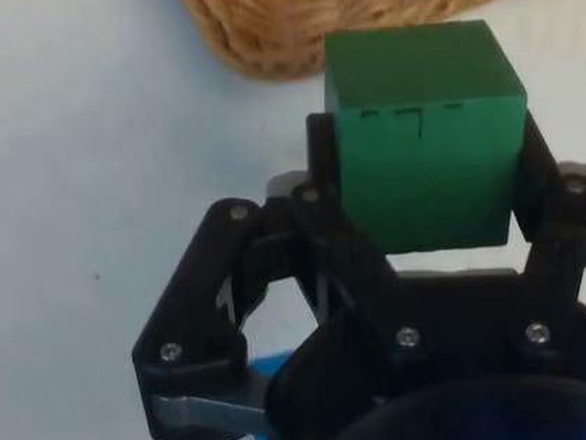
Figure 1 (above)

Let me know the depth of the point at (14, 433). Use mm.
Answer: I'd estimate 531 millimeters.
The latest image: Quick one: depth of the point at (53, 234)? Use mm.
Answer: That's 459 millimeters.
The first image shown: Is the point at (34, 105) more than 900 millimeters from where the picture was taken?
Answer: no
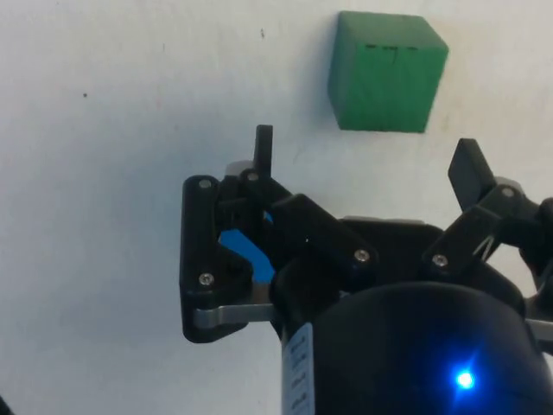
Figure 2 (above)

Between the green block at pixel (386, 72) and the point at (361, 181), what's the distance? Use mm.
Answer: approx 110 millimeters
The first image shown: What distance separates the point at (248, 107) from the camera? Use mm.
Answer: 428 millimeters from the camera.
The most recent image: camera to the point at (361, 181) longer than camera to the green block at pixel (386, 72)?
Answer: yes
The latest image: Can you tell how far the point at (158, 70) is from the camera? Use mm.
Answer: 314 millimeters.
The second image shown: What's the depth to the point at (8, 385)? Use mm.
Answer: The depth is 482 millimeters.
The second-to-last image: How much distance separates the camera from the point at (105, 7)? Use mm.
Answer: Looks like 399 millimeters.
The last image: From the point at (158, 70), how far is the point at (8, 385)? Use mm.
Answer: Around 342 millimeters, point to point.
